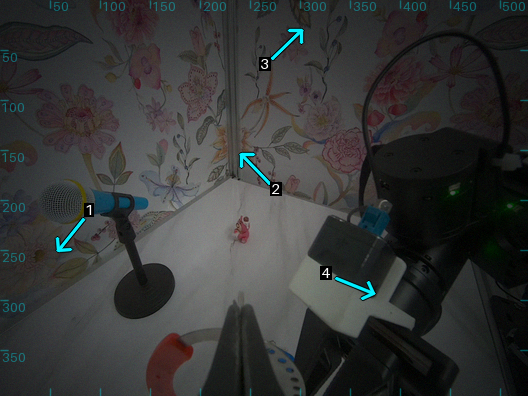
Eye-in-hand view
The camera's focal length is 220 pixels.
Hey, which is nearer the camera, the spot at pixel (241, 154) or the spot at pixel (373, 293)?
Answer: the spot at pixel (373, 293)
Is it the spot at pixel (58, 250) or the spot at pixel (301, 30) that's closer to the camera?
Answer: the spot at pixel (58, 250)
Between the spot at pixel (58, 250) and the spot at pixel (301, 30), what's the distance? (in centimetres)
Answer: 79.4cm
